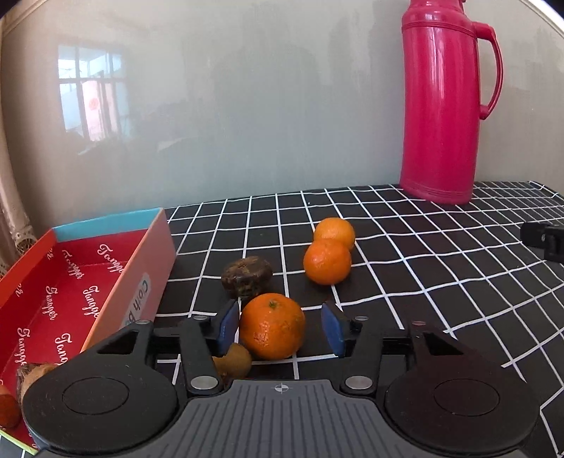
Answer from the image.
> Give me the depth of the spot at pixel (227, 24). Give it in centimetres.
30.3 centimetres
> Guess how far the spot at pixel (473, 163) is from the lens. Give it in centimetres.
32.6 centimetres
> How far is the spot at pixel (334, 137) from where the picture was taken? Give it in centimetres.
41.2 centimetres
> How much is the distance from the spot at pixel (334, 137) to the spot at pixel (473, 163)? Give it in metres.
0.242 metres
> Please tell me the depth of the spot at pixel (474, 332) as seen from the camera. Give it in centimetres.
15.2 centimetres
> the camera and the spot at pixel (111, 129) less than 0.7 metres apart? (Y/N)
Y
